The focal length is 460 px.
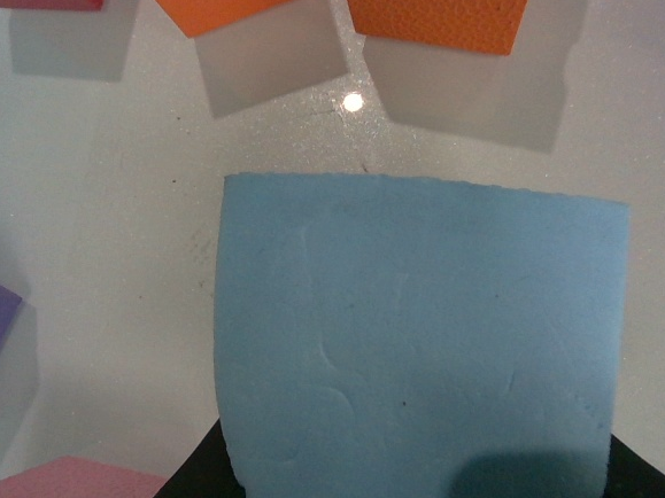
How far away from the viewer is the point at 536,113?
0.549 feet

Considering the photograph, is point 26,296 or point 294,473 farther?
point 26,296

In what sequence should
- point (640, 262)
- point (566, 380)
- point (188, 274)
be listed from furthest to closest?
point (188, 274) → point (640, 262) → point (566, 380)

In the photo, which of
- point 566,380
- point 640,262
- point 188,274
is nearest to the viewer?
point 566,380

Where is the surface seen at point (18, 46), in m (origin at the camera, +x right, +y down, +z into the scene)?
(-0.155, -0.100, 0.222)

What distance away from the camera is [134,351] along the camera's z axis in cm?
18.7

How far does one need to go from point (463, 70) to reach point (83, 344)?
191 mm

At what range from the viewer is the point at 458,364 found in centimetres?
6.1

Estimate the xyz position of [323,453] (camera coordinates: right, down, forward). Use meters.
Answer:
(-0.001, 0.028, 0.062)

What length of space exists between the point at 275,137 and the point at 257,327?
13.6 centimetres

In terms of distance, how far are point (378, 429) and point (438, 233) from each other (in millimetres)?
28

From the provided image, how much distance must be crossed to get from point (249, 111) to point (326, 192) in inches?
5.57

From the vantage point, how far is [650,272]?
0.505 ft

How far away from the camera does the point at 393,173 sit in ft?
0.573

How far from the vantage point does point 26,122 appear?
0.706 feet

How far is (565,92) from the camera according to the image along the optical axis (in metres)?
0.166

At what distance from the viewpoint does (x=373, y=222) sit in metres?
0.062

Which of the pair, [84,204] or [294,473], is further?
[84,204]

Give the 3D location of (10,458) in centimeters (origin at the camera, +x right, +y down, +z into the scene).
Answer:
(-13.7, 8.9, 19.2)

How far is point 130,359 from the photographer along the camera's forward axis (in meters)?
0.186

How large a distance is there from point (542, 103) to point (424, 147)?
0.045 m

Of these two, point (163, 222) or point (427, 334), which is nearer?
point (427, 334)
